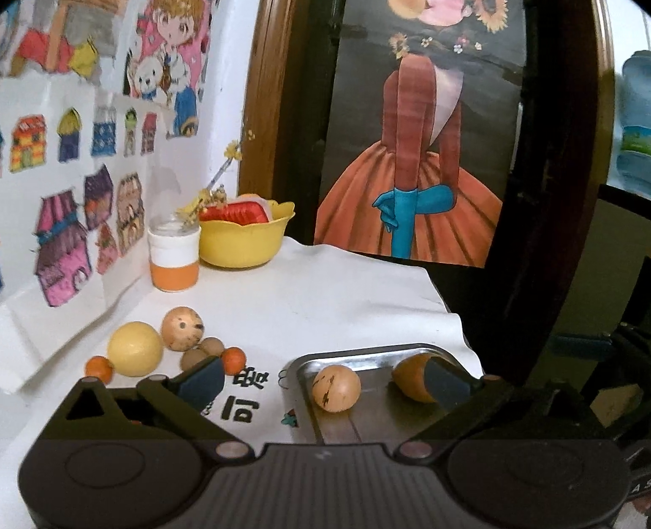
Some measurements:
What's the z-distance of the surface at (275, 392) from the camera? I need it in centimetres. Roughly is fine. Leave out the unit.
30

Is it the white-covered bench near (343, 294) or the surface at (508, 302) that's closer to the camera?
white-covered bench near (343, 294)

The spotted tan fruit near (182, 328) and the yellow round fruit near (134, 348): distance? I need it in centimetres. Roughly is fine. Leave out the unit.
6

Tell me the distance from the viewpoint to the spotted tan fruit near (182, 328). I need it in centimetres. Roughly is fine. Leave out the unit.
32

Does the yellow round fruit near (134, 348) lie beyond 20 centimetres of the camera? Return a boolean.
true

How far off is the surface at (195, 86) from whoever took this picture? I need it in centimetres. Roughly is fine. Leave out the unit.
48

